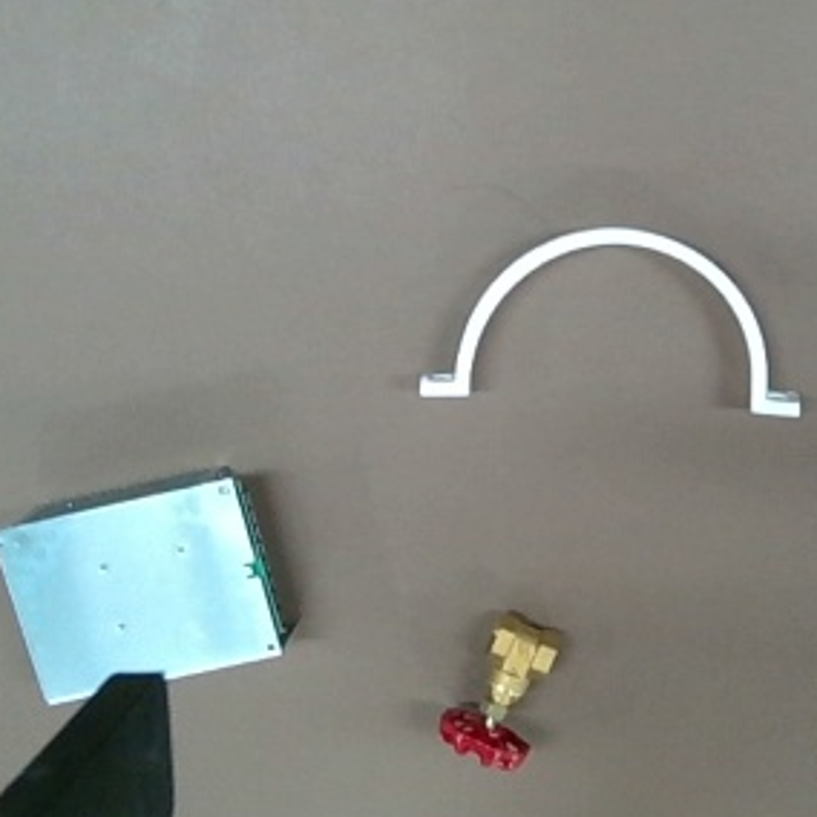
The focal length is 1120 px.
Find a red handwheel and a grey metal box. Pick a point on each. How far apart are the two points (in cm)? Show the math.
Red handwheel: pixel (484, 740), depth ≈ 59.5 cm
Grey metal box: pixel (142, 585), depth ≈ 57.6 cm
Gap in the image plane ≈ 19.7 cm
Depth gap = 59.5 - 57.6 = 1.9 cm
Straight-line distance = √(gap in the image plane² + depth gap²) = √(19.7² + 1.9²) = 19.8 cm
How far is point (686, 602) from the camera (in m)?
0.620
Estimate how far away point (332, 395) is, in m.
0.600
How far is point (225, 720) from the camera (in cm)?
62.6
